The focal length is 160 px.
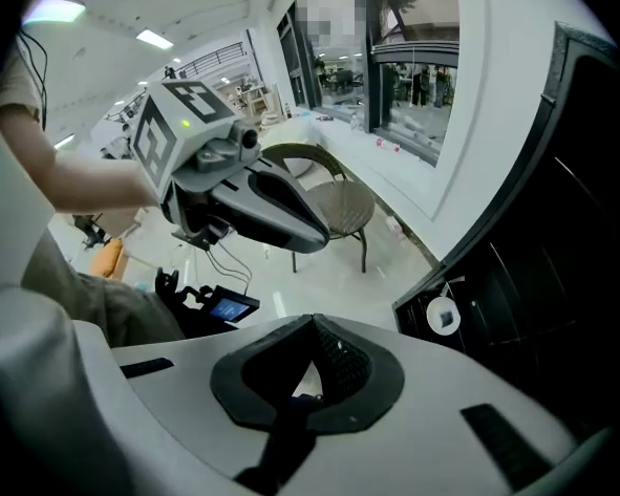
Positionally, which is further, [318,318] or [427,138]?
[427,138]

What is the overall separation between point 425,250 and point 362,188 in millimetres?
541

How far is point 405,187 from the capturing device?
78.4 centimetres

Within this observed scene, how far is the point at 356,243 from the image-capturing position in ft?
3.324

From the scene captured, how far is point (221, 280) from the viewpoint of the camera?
1057mm

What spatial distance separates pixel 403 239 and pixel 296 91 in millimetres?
3332

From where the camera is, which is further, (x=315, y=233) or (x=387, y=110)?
(x=387, y=110)

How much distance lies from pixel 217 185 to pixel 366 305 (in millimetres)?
866

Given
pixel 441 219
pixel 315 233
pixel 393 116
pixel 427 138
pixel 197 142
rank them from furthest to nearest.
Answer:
pixel 393 116
pixel 427 138
pixel 441 219
pixel 315 233
pixel 197 142

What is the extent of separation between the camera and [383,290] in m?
0.819

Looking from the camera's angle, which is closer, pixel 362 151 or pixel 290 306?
pixel 290 306

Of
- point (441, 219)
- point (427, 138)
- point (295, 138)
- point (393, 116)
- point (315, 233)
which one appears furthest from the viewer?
point (295, 138)

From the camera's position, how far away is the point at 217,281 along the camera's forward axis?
105.9 cm

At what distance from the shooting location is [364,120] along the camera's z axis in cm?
109.7

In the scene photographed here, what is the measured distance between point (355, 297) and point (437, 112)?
3.852 ft

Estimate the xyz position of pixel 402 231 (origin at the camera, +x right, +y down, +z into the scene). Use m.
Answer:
(0.613, -0.107, 0.961)

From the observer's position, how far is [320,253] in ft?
3.366

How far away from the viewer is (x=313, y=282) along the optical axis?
927mm

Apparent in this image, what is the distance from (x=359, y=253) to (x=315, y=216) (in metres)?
0.896

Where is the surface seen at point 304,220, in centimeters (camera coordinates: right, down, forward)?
(-0.4, -2.2, 12.6)

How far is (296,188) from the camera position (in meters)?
0.144

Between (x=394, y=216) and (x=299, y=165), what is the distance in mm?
1072

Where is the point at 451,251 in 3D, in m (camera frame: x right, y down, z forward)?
(0.326, 0.011, 0.294)
